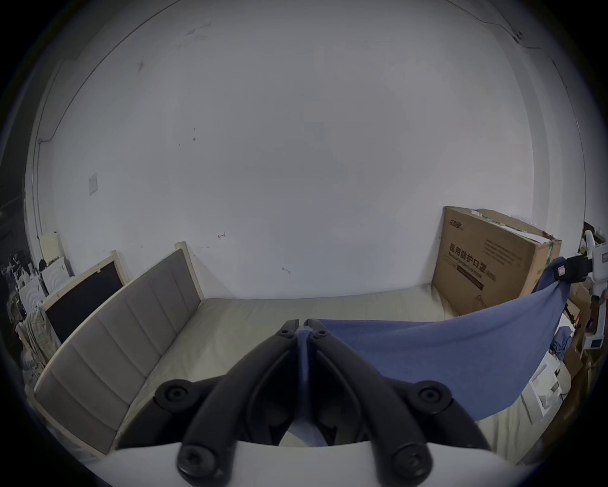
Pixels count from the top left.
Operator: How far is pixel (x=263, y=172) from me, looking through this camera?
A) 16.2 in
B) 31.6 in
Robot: B
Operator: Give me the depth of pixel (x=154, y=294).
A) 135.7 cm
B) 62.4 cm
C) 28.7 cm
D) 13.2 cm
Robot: B
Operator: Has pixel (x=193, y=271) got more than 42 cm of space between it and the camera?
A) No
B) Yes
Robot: B
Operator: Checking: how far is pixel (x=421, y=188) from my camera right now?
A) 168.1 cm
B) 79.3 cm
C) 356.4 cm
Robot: B
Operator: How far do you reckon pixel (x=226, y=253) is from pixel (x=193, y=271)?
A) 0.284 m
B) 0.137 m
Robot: A
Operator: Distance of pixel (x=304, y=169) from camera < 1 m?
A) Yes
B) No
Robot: A
